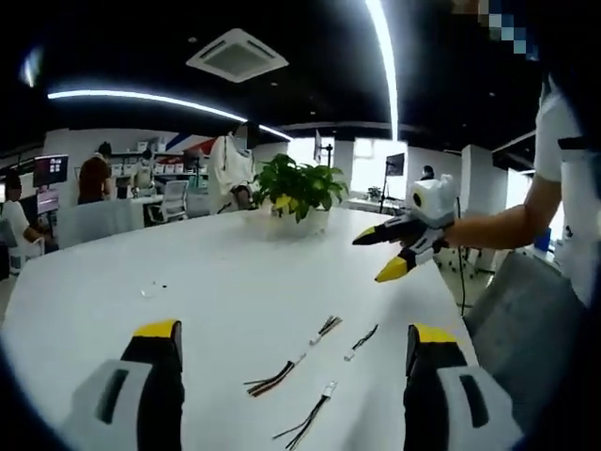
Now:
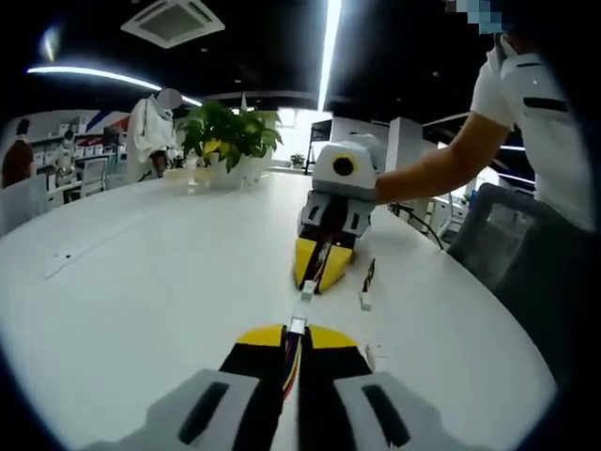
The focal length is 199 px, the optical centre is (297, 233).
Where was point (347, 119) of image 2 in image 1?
[421, 149]
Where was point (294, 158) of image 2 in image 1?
[371, 191]
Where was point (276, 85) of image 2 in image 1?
[349, 116]
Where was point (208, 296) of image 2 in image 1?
[260, 332]
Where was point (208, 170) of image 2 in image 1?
[282, 219]
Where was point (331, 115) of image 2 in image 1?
[406, 144]
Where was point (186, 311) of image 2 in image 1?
[246, 338]
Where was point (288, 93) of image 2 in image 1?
[363, 123]
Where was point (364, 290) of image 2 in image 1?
[353, 348]
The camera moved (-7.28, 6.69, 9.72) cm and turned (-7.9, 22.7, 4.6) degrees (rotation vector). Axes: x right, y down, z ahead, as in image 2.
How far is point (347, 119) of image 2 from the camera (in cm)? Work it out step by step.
In image 1: (421, 149)
Lens distortion: too large to triangulate
Depth by eye ≈ 489.8 cm
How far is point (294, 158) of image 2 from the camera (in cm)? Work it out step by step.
In image 1: (371, 191)
Lens distortion: small
Without the rotation = (371, 191) rotated by (7.9, -22.7, -4.6) degrees = (286, 162)
Parallax in x = 286 - 294 = -8 px, too small to triangulate
Depth by eye ≈ 399.5 cm
